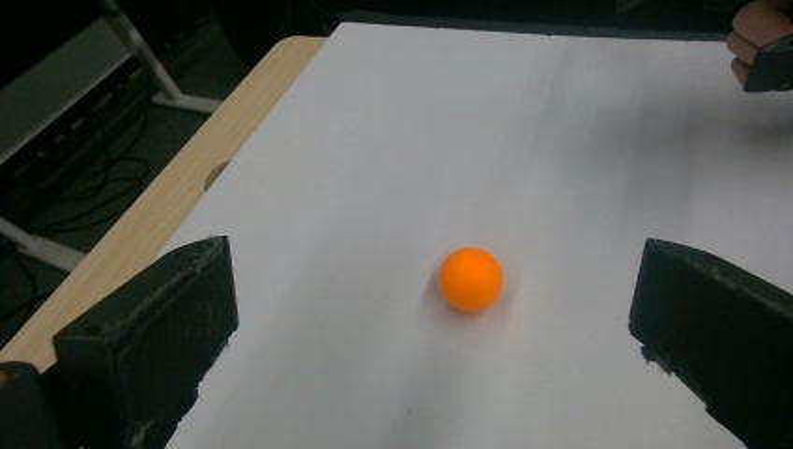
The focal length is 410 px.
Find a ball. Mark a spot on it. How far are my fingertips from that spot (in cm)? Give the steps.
Where the fingertips would meet: pixel (431, 251), depth: about 11.4 cm
Ball: pixel (472, 279), depth: about 24.3 cm
Ahead = object depth - fingertip depth = 24.3 - 11.4 = 12.9 cm
Right of the fingertips: about 3.5 cm
Down from the fingertips: about 2.5 cm
Distance = sqrt(ahead^2 + right^2 + down^2) = sqrt(12.9^2 + 3.5^2 + 2.5^2) = 13.6 cm
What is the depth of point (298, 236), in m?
0.330
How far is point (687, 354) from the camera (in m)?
0.072
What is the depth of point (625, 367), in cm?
23.5
